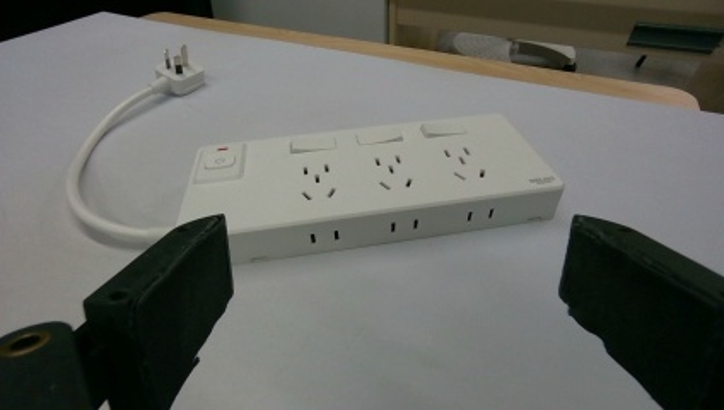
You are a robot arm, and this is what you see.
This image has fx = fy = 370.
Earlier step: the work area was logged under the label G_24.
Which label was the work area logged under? The work area was logged under the label G_24.
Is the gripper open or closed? The gripper is open.
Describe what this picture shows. A white power strip with its cable and plug lies on a pale tabletop, seen between two dark gripper fingers.
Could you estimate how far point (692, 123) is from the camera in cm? 29.3 cm.
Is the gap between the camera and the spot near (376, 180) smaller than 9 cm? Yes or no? No.
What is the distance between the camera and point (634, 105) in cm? 31.9 cm.
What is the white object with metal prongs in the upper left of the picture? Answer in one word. Plug
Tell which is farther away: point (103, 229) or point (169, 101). Point (169, 101).
